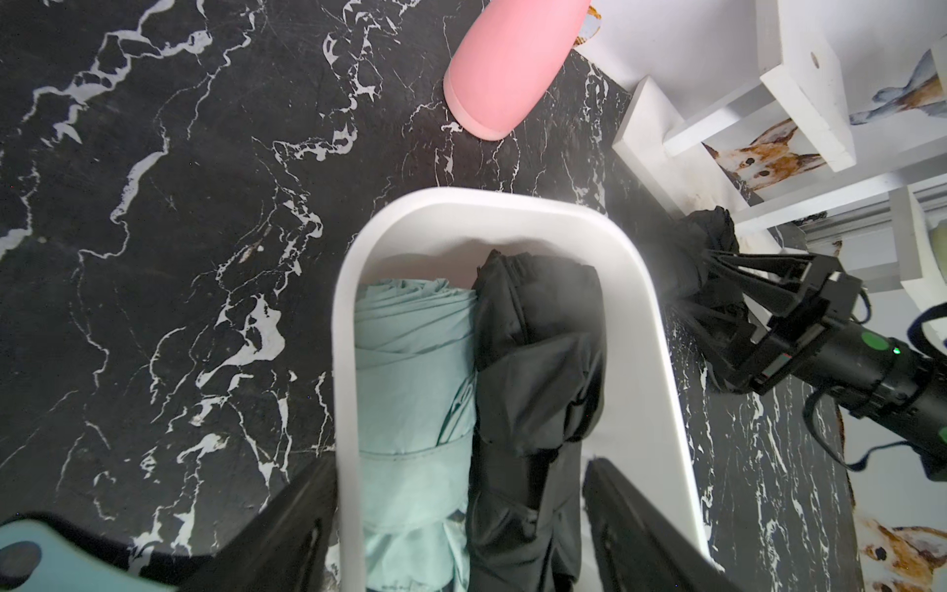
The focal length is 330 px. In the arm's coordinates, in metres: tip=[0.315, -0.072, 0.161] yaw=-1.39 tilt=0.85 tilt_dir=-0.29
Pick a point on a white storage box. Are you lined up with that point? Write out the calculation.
White storage box: pixel (435, 233)
Going straight down, the gripper lands at: (412, 450)
Gap right in the image ≈ 0.002 m
Gap up in the image ≈ 0.084 m
Image right, in the arm's axes = (cos(yaw), sin(yaw)) = (cos(-1.39), sin(-1.39)) = (0.180, -0.984)
Image up, in the arm's axes = (-sin(yaw), cos(yaw)) = (0.984, 0.180)
Move = gap right × image right + gap up × image up = 0.002 × (0.180, -0.984) + 0.084 × (0.984, 0.180) = (0.083, 0.013) m
Goal = tip + move = (0.315, -0.072) + (0.083, 0.013) = (0.398, -0.059) m
Distance to move = √(0.083² + 0.013²) = 0.084 m
Lined up (within 0.02 m)? 0.084 ≥ 0.02, so no
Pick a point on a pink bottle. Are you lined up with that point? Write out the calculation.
Pink bottle: pixel (518, 42)
Going straight down, the gripper lands at: (412, 450)
Gap right in the image ≈ 0.074 m
Gap up in the image ≈ 0.251 m
Image right, in the arm's axes = (cos(yaw), sin(yaw)) = (cos(-1.39), sin(-1.39)) = (0.180, -0.984)
Image up, in the arm's axes = (-sin(yaw), cos(yaw)) = (0.984, 0.180)
Move = gap right × image right + gap up × image up = 0.074 × (0.180, -0.984) + 0.251 × (0.984, 0.180) = (0.260, -0.028) m
Goal = tip + move = (0.315, -0.072) + (0.260, -0.028) = (0.575, -0.100) m
Distance to move = √(0.260² + (-0.028)²) = 0.262 m
Lined up (within 0.02 m)? 0.262 ≥ 0.02, so no
